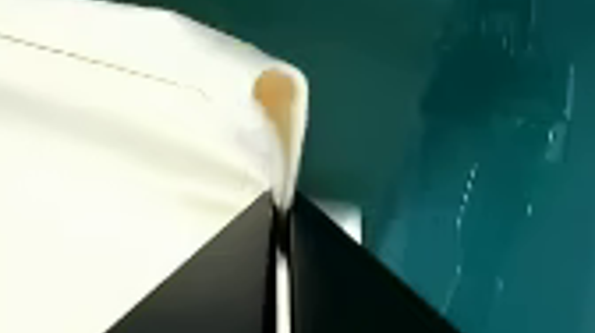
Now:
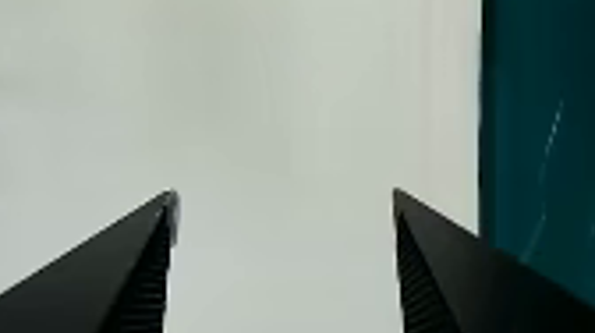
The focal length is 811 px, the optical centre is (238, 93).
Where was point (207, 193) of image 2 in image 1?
out of view
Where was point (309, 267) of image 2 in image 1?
out of view
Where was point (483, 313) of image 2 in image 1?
on the gripper
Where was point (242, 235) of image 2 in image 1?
out of view
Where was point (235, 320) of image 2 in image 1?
out of view
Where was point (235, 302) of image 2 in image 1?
out of view
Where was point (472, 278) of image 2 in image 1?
on the gripper
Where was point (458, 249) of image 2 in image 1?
on the gripper
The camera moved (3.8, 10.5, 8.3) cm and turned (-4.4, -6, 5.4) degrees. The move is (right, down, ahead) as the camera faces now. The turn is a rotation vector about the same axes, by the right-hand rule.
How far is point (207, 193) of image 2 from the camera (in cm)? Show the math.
Match in image 1: out of view, so can't triangulate
Estimated depth ≈ 33.5 cm
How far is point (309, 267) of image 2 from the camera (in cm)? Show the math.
Match in image 1: out of view, so can't triangulate
Estimated depth ≈ 32.5 cm
